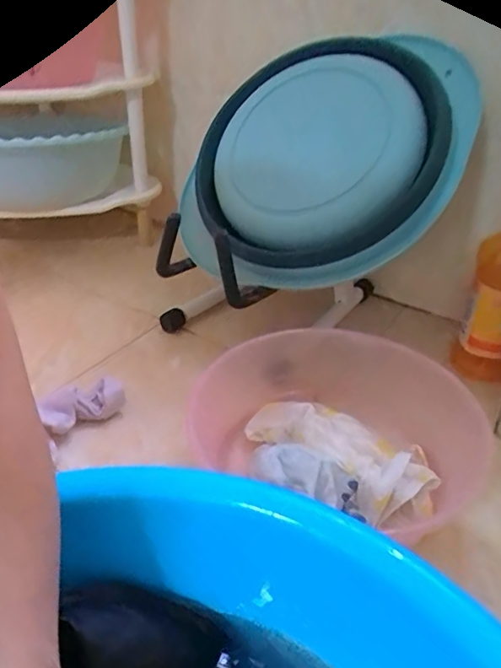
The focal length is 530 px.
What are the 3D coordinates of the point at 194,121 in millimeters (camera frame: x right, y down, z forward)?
(-99, -377, 942)

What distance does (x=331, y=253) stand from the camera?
69.4 cm

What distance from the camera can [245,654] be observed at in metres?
0.36

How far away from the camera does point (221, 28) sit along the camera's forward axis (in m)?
0.83

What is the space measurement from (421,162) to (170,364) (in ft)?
1.35

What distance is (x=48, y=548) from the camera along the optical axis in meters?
0.29

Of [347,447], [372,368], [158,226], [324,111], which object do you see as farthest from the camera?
[158,226]

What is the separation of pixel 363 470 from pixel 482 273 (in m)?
0.35

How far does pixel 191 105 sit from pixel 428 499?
29.69 inches

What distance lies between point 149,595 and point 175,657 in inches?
1.67

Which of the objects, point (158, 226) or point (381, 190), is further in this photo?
point (158, 226)

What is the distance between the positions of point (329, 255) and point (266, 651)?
470 millimetres

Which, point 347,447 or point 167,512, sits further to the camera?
point 347,447

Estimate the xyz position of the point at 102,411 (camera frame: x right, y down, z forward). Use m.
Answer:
(-0.180, 0.094, 0.645)

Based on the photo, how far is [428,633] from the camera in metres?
0.30

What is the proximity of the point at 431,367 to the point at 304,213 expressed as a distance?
0.28 m

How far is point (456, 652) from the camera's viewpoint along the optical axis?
0.29m

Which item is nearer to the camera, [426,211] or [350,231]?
[426,211]

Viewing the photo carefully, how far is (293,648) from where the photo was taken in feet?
1.20

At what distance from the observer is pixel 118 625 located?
13.67 inches

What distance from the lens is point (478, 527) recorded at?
525 millimetres

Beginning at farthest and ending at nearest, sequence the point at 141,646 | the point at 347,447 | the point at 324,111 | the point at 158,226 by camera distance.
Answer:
the point at 158,226 → the point at 324,111 → the point at 347,447 → the point at 141,646

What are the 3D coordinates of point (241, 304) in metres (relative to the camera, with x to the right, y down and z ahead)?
(-0.011, -0.036, 0.643)
